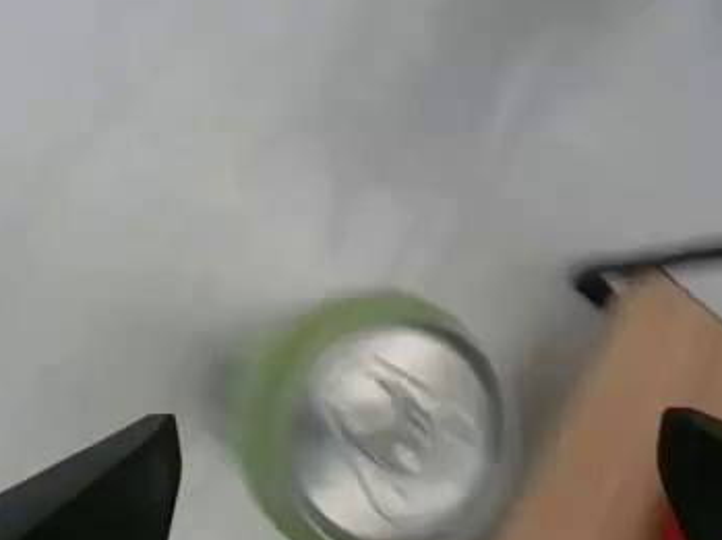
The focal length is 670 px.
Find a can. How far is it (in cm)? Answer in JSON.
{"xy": [369, 408], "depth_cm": 15.0}
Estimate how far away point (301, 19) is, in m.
0.264
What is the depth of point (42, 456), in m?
0.238
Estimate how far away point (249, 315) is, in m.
0.260
